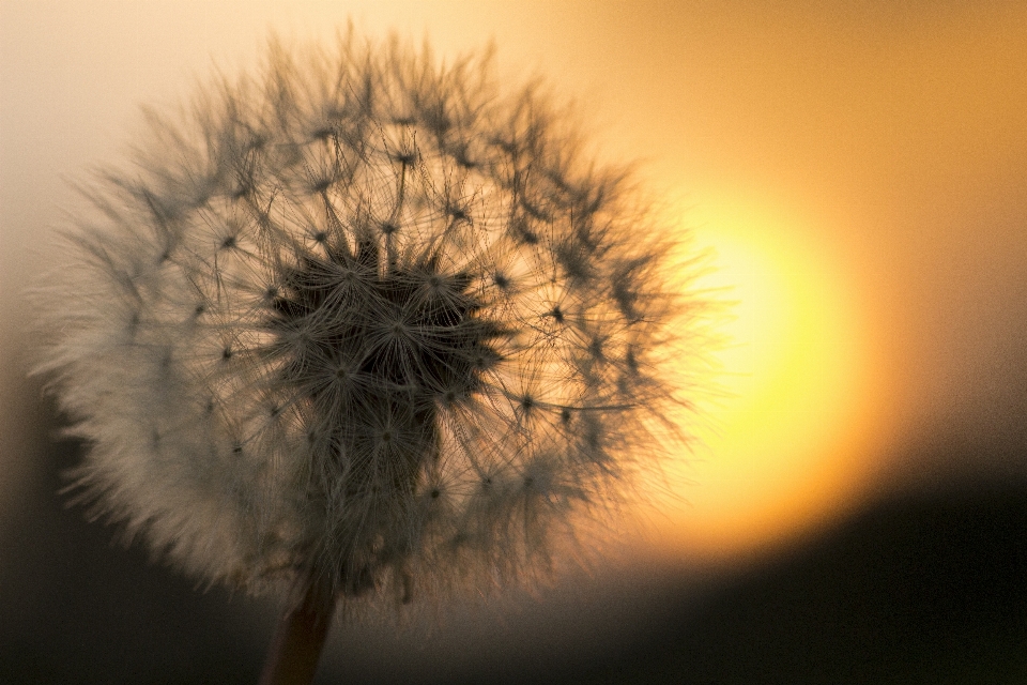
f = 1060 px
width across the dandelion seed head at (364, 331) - 4.1 cm
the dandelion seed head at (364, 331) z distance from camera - 6.6 cm
